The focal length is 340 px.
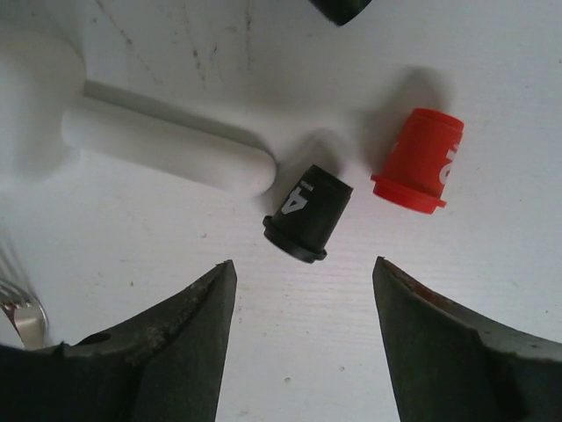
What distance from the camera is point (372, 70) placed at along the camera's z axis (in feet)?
0.521

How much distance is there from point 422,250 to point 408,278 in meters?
0.086

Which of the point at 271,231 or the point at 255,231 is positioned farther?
the point at 255,231

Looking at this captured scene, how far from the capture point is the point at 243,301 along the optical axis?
0.702ft

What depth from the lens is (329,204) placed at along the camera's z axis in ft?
0.523

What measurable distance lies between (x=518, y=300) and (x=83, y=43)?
277mm

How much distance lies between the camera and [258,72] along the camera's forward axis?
0.523 feet

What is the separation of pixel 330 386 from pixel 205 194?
0.543ft

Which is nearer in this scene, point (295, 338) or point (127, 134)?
point (127, 134)

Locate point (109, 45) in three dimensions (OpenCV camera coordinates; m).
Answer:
(-0.079, -0.076, 0.155)

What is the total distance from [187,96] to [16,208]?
118mm

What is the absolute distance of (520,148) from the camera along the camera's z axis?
0.173m

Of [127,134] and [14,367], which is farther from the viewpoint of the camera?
[127,134]

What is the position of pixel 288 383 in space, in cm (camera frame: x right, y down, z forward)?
(0.5, 12.2, 24.4)

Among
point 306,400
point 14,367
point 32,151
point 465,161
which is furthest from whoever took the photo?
point 306,400

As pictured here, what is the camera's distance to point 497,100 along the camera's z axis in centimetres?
16.4

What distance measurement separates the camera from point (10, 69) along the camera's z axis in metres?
0.125

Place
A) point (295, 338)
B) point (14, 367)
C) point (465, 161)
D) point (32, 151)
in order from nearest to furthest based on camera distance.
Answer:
point (14, 367), point (32, 151), point (465, 161), point (295, 338)

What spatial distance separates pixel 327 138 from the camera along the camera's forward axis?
0.172 m

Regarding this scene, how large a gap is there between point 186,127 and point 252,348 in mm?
150

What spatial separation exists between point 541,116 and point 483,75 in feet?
0.124

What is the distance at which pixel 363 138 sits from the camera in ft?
0.564

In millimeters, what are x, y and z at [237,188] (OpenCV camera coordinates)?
(-22, -12, 169)
